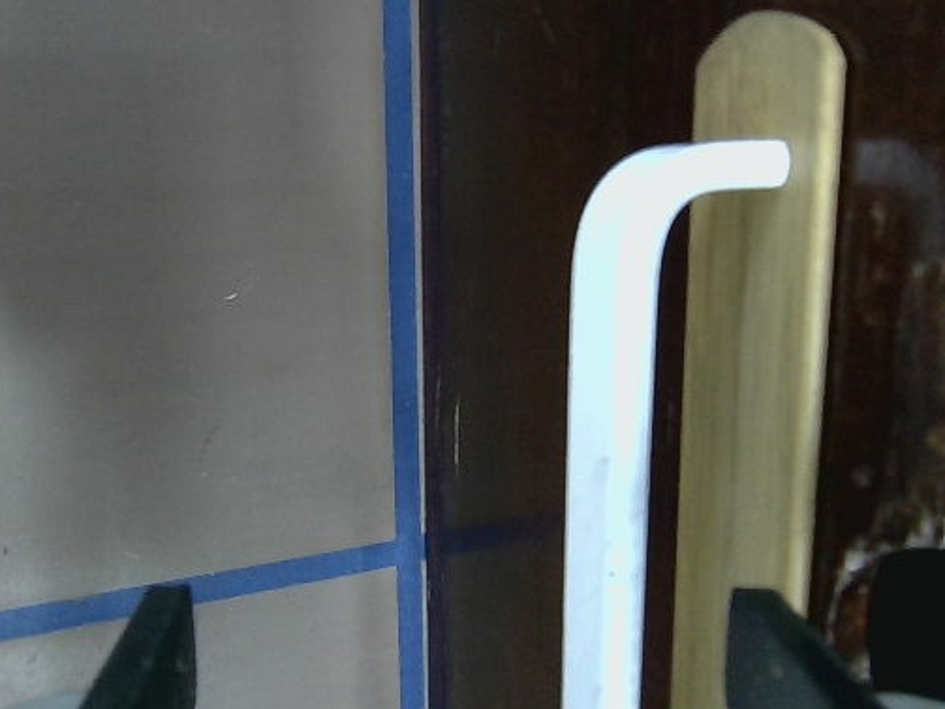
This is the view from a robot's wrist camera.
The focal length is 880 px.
Q: Fingertips to the white bent bar at x=609, y=437: how far?
A: 4.0 cm
Q: Find the gripper displacement, left-right and up-down in the camera view, that aligns it with the dark-brown-fronted drawer at x=515, y=251.
A: 2.3 cm to the right; 4.1 cm up
Q: As seen by the hand camera, should the hand move up or down to line up on the pale round-ended wooden strip at x=759, y=345?
A: up
Q: Left or right of the gripper: the pale round-ended wooden strip at x=759, y=345?
A: right
Q: If the hand keeps moving straight where it points, how far until the fingertips are level with the dark-brown-fronted drawer at x=515, y=251?
A: 8.9 cm
